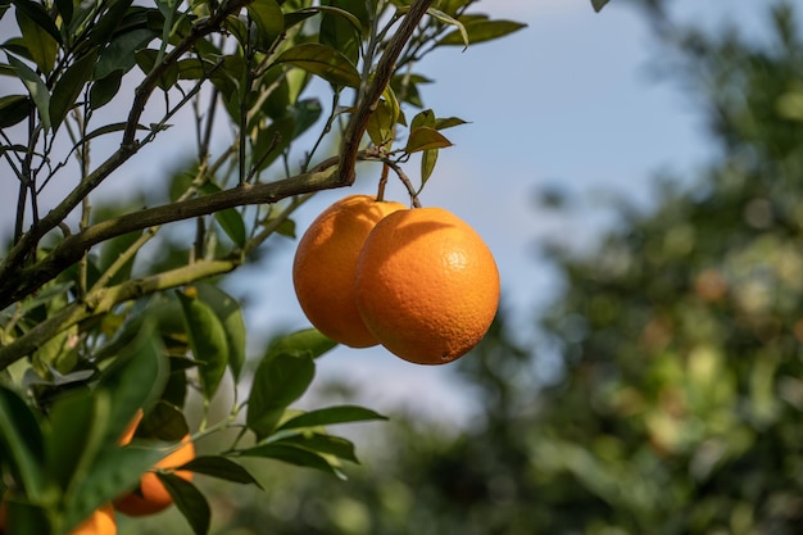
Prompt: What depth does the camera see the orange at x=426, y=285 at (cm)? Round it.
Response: The range from the camera to the orange at x=426, y=285 is 75 cm.

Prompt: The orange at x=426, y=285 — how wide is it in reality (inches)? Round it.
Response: The span of the orange at x=426, y=285 from edge to edge is 3 in.

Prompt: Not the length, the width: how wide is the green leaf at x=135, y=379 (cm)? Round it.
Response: Measured across, the green leaf at x=135, y=379 comes to 4 cm.

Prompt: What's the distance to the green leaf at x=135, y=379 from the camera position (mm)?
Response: The green leaf at x=135, y=379 appears at a camera distance of 558 mm.

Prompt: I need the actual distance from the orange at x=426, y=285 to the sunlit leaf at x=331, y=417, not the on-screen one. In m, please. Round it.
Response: The Euclidean distance from the orange at x=426, y=285 to the sunlit leaf at x=331, y=417 measures 0.16 m.

